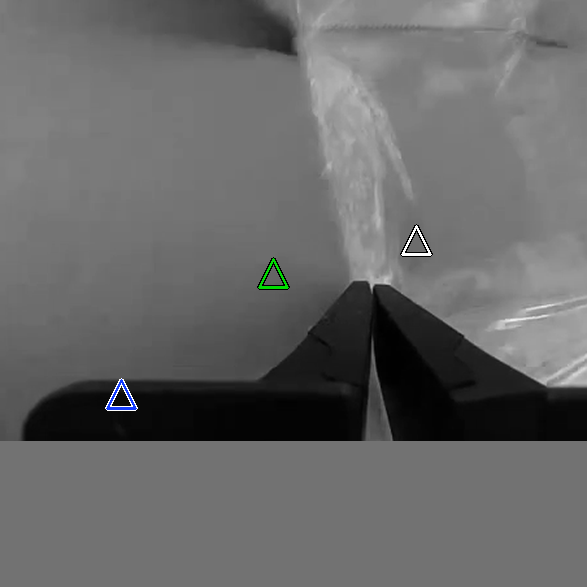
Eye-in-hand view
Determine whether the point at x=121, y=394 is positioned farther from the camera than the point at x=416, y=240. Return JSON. {"estimate": false}
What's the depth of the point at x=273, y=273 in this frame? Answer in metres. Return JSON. {"estimate_m": 0.121}
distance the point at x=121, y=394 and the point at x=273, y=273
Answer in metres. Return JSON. {"estimate_m": 0.085}
